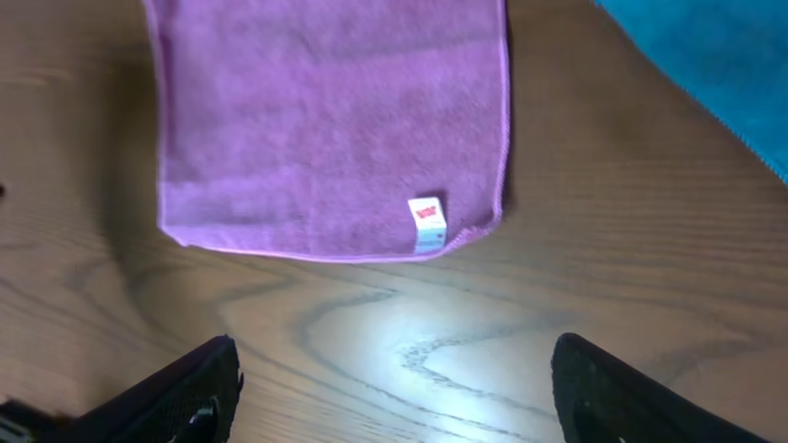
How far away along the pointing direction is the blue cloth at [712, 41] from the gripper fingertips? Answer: 14.5 centimeters.
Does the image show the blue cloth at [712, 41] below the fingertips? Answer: No.
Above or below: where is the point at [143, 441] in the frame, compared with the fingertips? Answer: Below.
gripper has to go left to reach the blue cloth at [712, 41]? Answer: No.
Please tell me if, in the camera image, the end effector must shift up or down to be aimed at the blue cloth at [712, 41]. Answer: Up.
